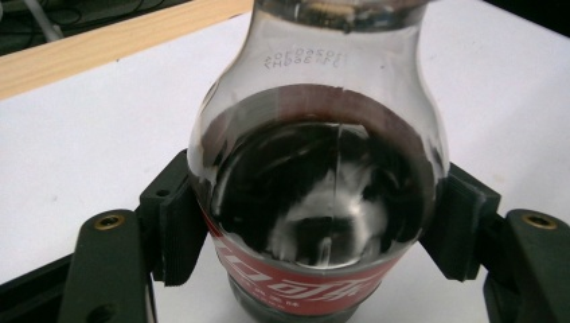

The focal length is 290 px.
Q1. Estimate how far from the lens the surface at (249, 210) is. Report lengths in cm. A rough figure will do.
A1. About 7 cm.

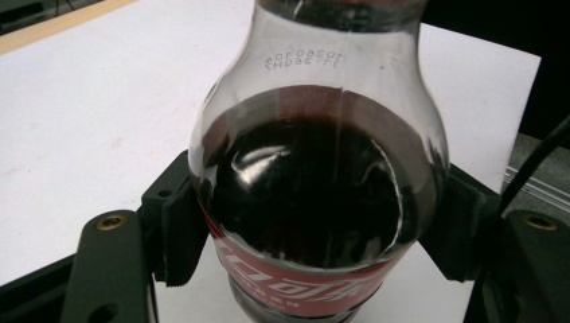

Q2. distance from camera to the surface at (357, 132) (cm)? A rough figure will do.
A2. About 6 cm.

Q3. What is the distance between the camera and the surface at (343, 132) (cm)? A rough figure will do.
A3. About 6 cm.

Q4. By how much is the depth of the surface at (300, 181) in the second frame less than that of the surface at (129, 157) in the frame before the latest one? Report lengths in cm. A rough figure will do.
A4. 12 cm.

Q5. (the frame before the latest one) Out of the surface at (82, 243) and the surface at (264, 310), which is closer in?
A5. The surface at (82, 243).

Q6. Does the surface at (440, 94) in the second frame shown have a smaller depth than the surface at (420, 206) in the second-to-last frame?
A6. No.

